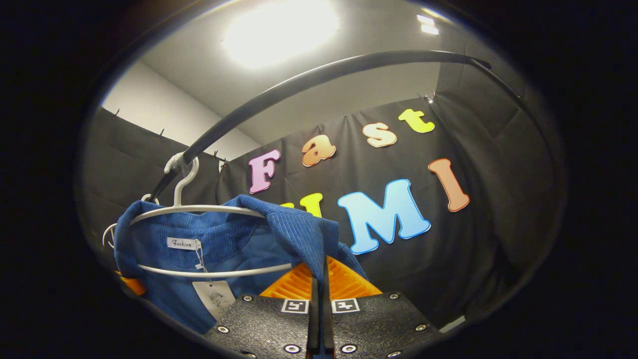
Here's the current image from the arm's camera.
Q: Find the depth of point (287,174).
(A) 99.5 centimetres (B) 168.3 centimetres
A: (A) 99.5 centimetres
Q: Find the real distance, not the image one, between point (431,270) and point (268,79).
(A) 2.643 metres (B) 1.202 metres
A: (A) 2.643 metres
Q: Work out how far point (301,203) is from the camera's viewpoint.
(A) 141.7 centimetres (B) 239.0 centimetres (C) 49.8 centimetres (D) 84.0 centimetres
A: (D) 84.0 centimetres
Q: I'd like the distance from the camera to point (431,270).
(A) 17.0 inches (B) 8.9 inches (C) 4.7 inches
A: (A) 17.0 inches
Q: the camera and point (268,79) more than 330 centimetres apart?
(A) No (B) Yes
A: (A) No
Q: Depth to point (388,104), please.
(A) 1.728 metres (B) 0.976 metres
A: (B) 0.976 metres
